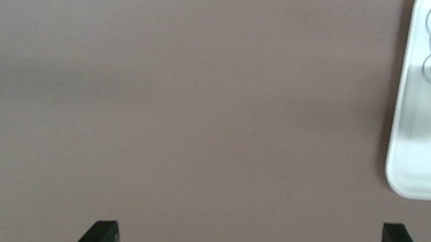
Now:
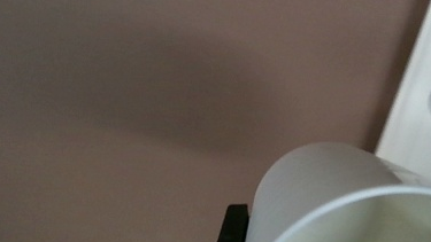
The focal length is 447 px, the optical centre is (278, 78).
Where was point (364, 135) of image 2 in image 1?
[386, 101]
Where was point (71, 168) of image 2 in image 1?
[193, 164]
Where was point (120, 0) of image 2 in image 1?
[213, 43]
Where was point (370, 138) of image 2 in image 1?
[390, 102]
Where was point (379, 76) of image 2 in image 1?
[389, 61]
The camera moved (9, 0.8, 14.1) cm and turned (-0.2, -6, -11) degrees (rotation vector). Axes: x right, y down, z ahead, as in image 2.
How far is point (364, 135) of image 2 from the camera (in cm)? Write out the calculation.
In image 1: (386, 101)
Lens distortion: small
With the camera's turn undone = (386, 101) rotated by (0.2, 6, 11) degrees = (430, 126)
Shift in x = 430 − 364 = 66 px
Pixels from centre = 430 − 278 = 152 px
Depth = (focal length × move right − pixels from centre × move ahead) / shift = (447 × 9 − 152 × 14.1) / 66 = (4023 − 2143.2) / 66 = 1879.8 / 66 = 28.5 cm
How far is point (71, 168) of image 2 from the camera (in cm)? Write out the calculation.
In image 1: (193, 164)
Lens distortion: small
With the camera's turn undone = (193, 164) rotated by (0.2, 6, 11) degrees = (226, 148)
Shift in x = 226 − 71 = 155 px
Pixels from centre = 226 − 278 = -52 px
Depth = (focal length × move right − pixels from centre × move ahead) / shift = (447 × 9 − (-52) × 14.1) / 155 = (4023 − (-733.2)) / 155 = 4756.2 / 155 = 30.7 cm
